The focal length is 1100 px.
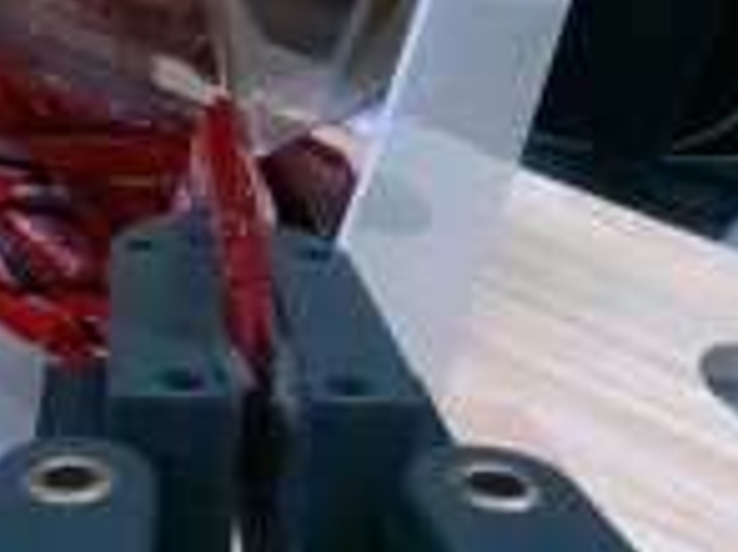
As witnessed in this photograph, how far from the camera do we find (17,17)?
0.200 metres

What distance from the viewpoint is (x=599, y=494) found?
34.1cm

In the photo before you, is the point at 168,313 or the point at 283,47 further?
the point at 283,47

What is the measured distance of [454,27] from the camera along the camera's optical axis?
227mm

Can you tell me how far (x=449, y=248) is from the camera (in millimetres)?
293

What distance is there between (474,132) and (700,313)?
196mm

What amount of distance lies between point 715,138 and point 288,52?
1.844 m

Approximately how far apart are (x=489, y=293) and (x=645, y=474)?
0.092m

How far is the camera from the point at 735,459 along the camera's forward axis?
369mm

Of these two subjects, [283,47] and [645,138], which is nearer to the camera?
[283,47]

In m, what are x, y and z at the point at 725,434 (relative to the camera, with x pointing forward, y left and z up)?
(0.379, -0.109, -0.050)

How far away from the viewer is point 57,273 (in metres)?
0.213

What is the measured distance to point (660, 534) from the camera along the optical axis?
0.333 m

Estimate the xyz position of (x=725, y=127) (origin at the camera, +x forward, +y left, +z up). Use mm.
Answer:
(1910, -552, 238)

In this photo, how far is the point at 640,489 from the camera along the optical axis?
0.347 m

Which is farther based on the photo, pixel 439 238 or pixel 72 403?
pixel 439 238
